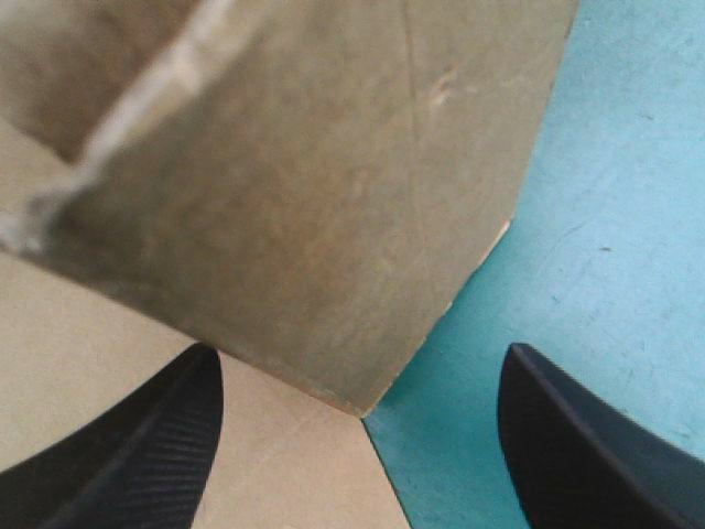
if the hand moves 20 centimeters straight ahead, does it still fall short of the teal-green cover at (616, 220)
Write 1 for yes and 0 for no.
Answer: 0
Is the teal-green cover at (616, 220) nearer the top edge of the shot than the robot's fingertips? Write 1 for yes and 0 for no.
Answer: 1
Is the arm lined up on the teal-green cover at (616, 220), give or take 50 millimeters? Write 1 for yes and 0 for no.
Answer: 0
